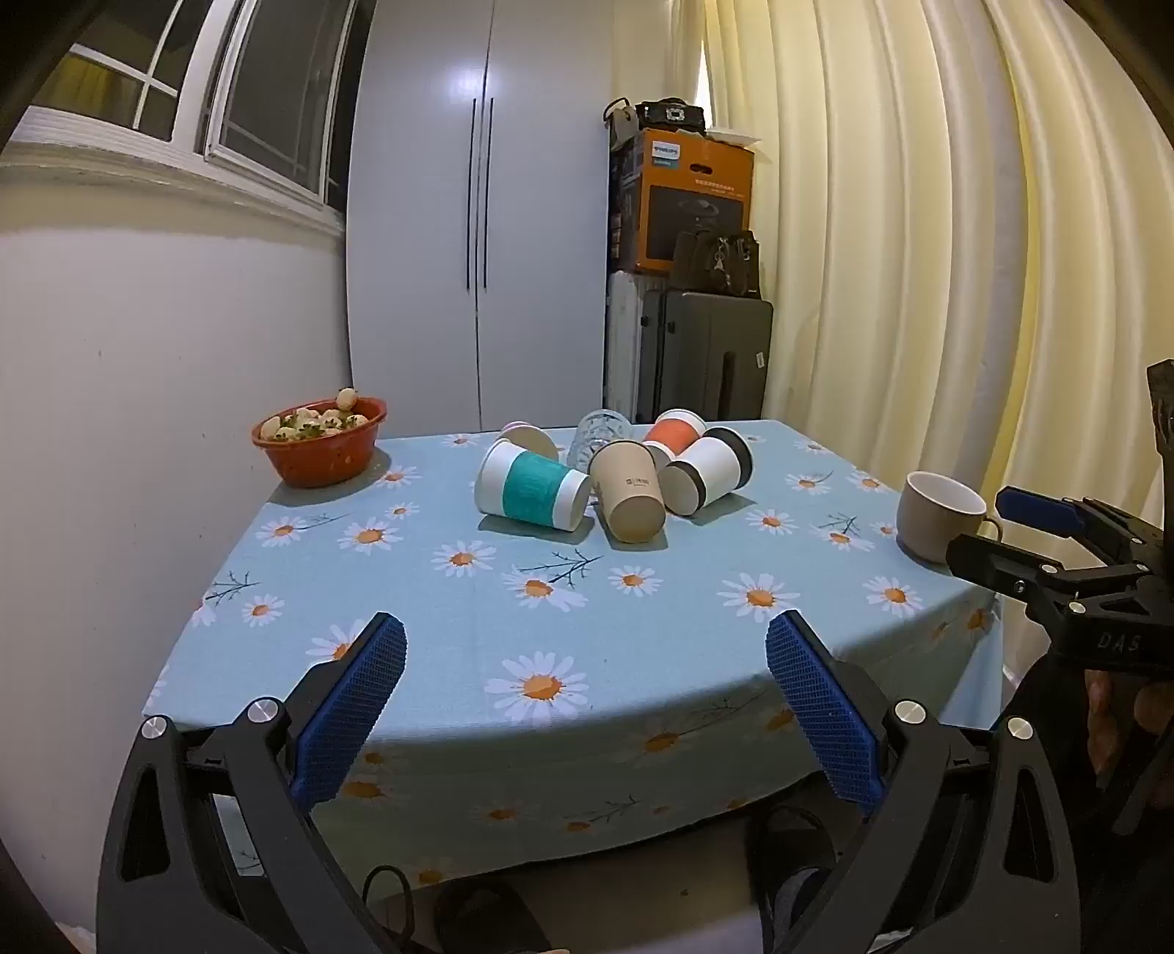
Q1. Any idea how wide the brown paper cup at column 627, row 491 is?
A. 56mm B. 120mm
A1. A

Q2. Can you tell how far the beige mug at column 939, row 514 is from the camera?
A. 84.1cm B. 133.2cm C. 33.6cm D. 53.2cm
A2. C

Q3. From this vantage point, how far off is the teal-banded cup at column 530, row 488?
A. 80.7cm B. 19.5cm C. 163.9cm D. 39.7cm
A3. D

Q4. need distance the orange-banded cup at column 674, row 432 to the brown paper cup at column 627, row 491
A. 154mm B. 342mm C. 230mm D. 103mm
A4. A

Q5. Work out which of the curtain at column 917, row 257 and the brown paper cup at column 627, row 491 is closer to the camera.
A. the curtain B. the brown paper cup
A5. B

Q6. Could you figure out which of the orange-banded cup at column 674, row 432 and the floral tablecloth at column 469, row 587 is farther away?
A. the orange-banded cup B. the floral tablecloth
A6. A

